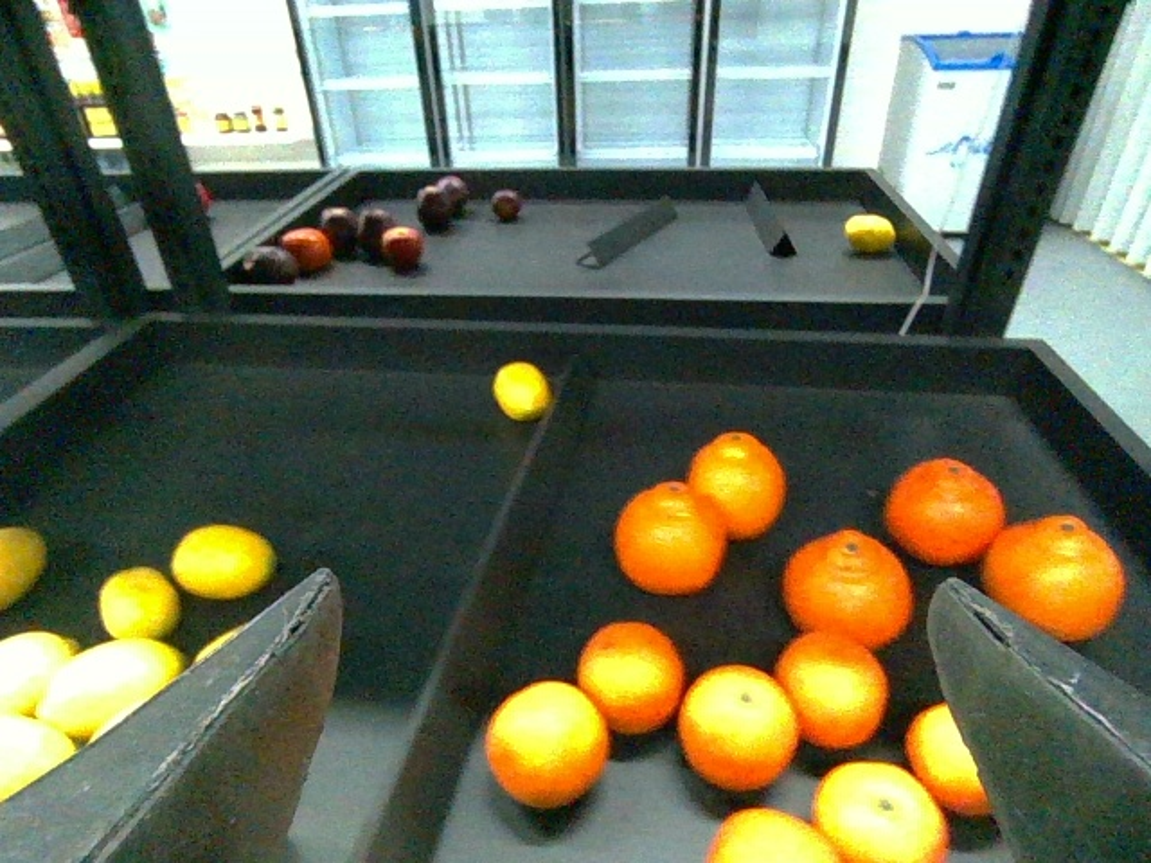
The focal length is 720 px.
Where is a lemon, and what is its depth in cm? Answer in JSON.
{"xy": [222, 561], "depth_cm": 62.6}
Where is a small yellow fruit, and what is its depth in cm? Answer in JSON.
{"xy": [522, 391], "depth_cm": 87.2}
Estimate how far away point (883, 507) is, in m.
0.73
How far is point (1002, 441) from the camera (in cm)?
81.9
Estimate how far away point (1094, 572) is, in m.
0.53
